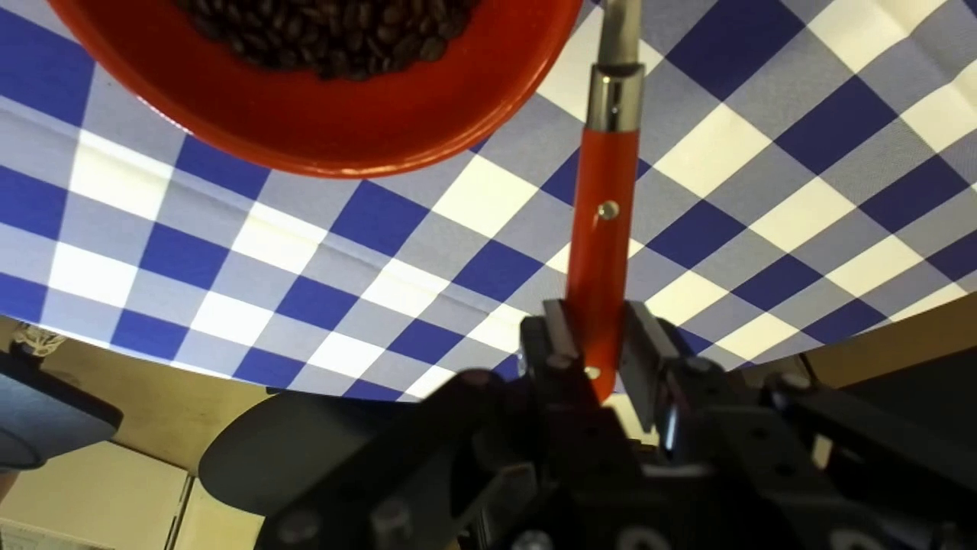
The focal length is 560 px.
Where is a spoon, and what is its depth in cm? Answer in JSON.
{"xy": [603, 253], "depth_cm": 15.0}
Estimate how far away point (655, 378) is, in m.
0.133
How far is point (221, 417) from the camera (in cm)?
209.0
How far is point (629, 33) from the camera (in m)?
0.133
